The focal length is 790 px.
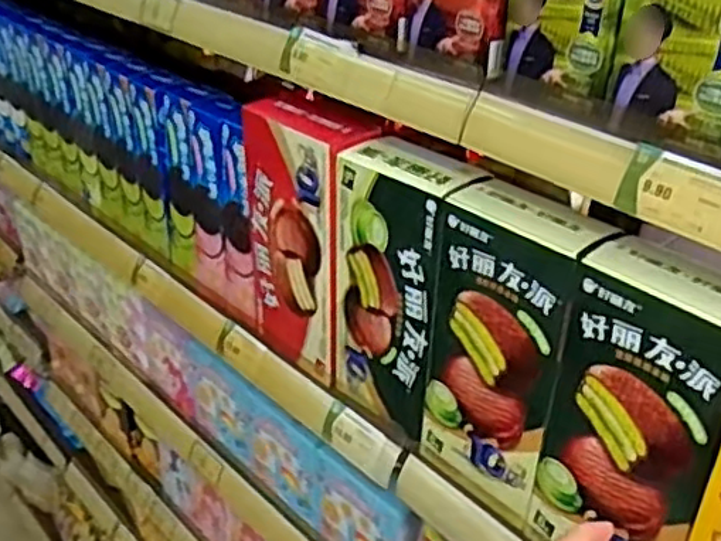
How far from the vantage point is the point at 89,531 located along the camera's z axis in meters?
1.626

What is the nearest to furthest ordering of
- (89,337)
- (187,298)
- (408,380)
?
(408,380) < (187,298) < (89,337)

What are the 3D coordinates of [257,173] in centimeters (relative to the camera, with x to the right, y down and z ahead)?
(-9.2, -8.7, 70.9)

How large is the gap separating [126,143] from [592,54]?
593mm

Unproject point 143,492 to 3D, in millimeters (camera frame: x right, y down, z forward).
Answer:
(-365, 374, 1346)

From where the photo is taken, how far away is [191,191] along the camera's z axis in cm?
82.6

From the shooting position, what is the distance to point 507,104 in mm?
539

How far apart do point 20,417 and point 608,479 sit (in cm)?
161.9

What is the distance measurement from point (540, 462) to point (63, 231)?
0.841m

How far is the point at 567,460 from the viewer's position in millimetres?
530

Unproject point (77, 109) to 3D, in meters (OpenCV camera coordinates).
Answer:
(-0.346, -0.197, 0.980)

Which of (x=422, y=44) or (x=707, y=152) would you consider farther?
(x=422, y=44)

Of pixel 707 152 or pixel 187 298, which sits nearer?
pixel 707 152

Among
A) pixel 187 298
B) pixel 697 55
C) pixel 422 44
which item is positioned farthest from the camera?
pixel 187 298

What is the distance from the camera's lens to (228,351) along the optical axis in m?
0.836

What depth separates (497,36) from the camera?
1.735 feet

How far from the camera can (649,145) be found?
456mm

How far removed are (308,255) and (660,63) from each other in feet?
1.140

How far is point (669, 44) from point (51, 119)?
2.797 feet

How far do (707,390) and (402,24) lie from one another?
337mm

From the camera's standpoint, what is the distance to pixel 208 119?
0.765 m

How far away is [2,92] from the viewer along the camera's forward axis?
3.809 ft

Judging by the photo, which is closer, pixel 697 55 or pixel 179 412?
pixel 697 55
